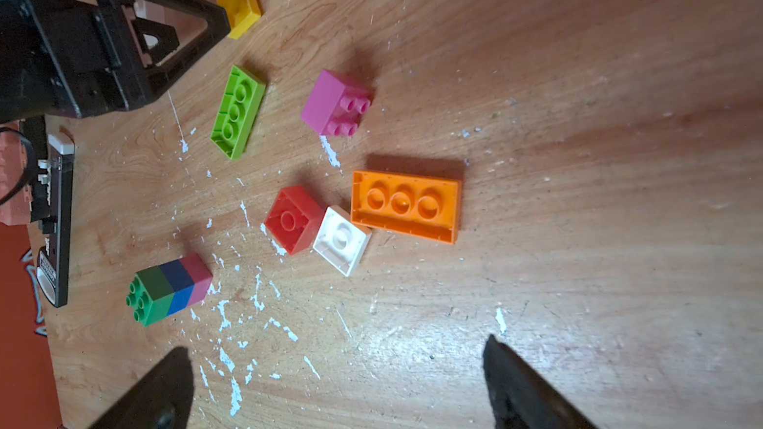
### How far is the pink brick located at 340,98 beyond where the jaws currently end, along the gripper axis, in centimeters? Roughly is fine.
About 12 cm, forward only.

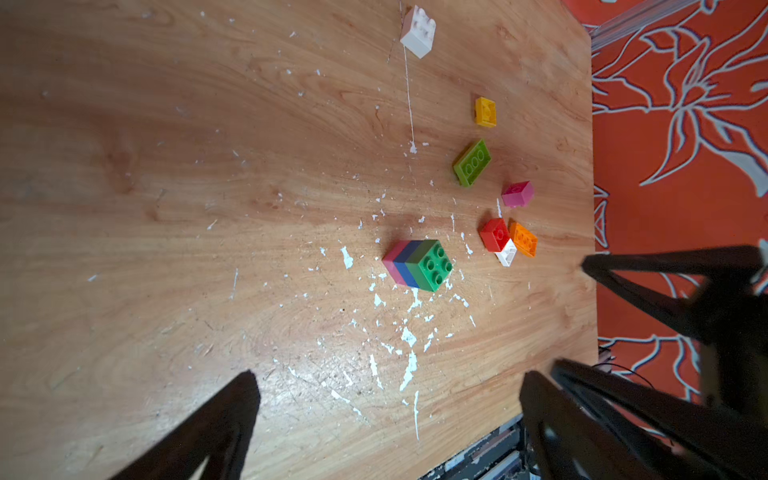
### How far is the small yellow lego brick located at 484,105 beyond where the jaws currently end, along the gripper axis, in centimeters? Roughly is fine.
About 34 cm, forward only.

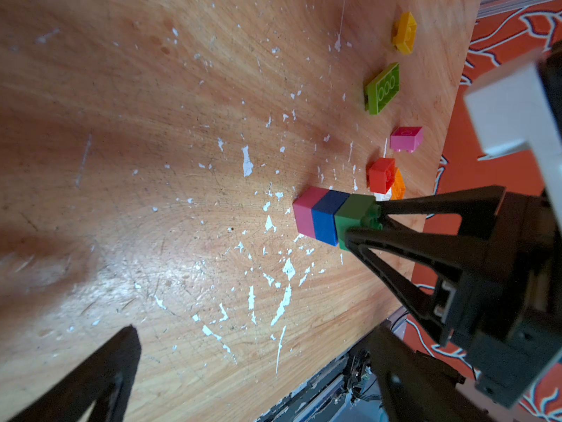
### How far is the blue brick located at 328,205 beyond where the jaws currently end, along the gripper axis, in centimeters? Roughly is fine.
About 11 cm, forward only.

